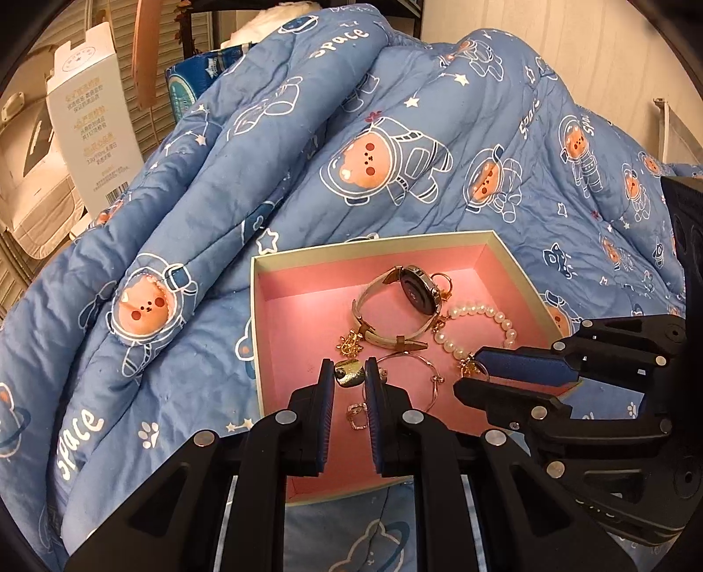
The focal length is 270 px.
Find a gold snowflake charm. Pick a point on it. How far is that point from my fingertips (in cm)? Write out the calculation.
Where the fingertips would meet: pixel (350, 366), depth ≈ 13.1 cm
Gold snowflake charm: pixel (350, 348), depth ≈ 18.2 cm
Ahead = object depth - fingertip depth = 18.2 - 13.1 = 5.1 cm
Right of the fingertips ≈ 0.0 cm
Down from the fingertips ≈ 0.1 cm
Straight-line distance = √(ahead² + right² + down²) = √(5.1² + 0.0² + 0.1²) = 5.1 cm
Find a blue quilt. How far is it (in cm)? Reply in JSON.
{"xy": [345, 128], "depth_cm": 23.3}
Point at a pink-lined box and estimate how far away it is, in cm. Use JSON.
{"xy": [303, 291], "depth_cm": 20.9}
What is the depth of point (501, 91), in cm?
18.2
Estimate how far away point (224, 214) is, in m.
0.166
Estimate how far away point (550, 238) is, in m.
0.275
